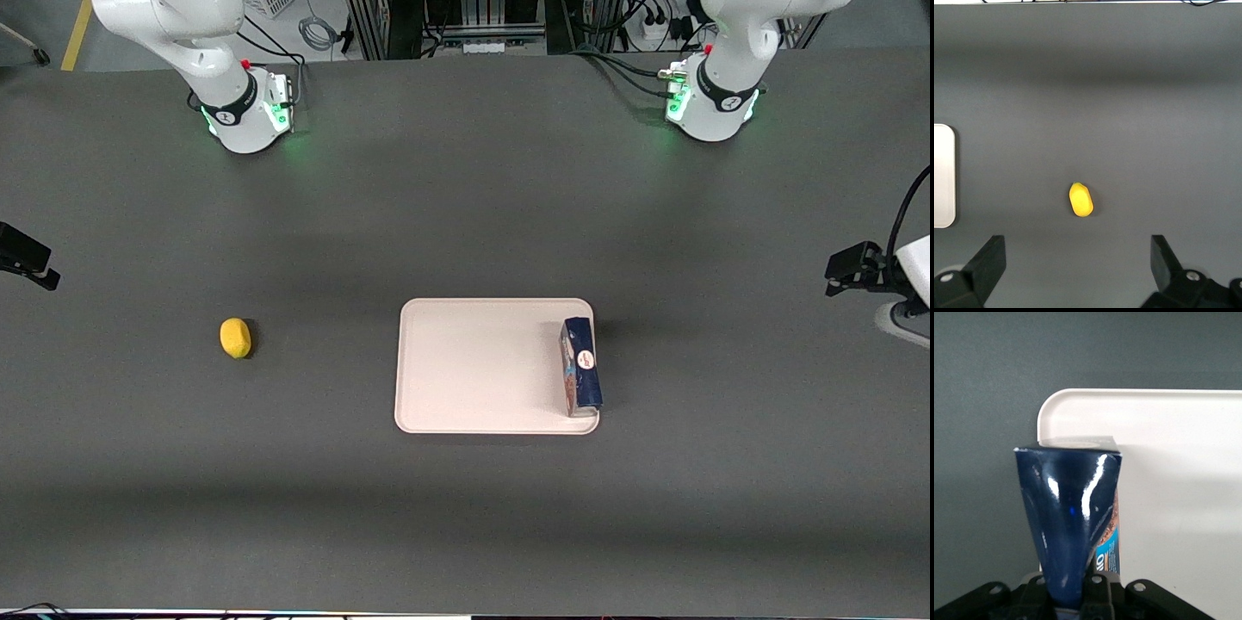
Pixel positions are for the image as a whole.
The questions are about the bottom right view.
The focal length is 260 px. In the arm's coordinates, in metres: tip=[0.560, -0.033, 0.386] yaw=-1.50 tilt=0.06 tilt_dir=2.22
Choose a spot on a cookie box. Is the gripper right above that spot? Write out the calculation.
Cookie box: pixel (1070, 516)
Where the gripper would land: (1082, 512)
Offset right in the picture ≈ 0.006 m (measured in the arm's xy plane; from this camera angle, the point appears left of the landing spot)
Offset up in the picture ≈ 0.047 m
Picture right, in the arm's axes = (cos(yaw), sin(yaw)) = (cos(-1.50), sin(-1.50)) = (0.071, -0.997)
Picture up, in the arm's axes = (-sin(yaw), cos(yaw)) = (0.997, 0.071)
Move = offset right · picture right + offset up · picture up = 0.006 · (0.071, -0.997) + 0.047 · (0.997, 0.071) = (0.047, -0.003) m
New position = tip + move = (0.560, -0.033) + (0.047, -0.003) = (0.607, -0.036) m
Length of the move = √(0.047² + (-0.003)²) = 0.047 m
Lined up (within 0.02 m)? 0.047 ≥ 0.02, so no
